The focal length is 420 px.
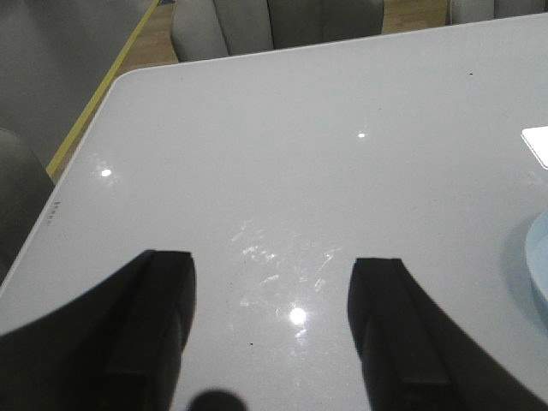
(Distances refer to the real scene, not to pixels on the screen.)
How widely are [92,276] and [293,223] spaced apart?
0.231 meters

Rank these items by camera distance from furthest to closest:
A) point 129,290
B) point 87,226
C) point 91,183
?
point 91,183
point 87,226
point 129,290

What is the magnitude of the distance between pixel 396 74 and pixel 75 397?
2.273 feet

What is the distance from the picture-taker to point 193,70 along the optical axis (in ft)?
2.637

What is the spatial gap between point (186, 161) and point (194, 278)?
1.646 ft

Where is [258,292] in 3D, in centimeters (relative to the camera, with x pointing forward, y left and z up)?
(42.0, 1.7, -10.6)

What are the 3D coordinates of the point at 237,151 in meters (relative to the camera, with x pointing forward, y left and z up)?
(0.598, 0.053, 0.049)

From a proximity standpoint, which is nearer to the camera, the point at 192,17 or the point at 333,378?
the point at 333,378

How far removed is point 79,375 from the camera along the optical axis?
6.8 cm

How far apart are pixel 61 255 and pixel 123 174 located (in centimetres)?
14.5

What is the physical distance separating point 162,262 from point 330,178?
1.425 ft

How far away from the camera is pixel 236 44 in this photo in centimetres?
103.5

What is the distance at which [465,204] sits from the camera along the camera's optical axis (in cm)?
46.4

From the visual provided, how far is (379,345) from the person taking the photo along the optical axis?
84 millimetres

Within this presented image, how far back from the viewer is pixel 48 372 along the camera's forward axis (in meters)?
0.063

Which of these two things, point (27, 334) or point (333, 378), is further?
point (333, 378)

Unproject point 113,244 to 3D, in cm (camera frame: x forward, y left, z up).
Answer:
(50.1, 19.1, -6.9)

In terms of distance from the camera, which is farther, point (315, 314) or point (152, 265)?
point (315, 314)

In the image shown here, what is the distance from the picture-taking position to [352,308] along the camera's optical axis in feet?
0.350

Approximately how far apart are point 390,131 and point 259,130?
0.188 meters

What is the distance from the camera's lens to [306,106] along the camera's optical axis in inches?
25.89

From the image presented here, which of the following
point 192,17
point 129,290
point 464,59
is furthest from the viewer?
point 192,17

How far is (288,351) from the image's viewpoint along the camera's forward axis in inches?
14.61
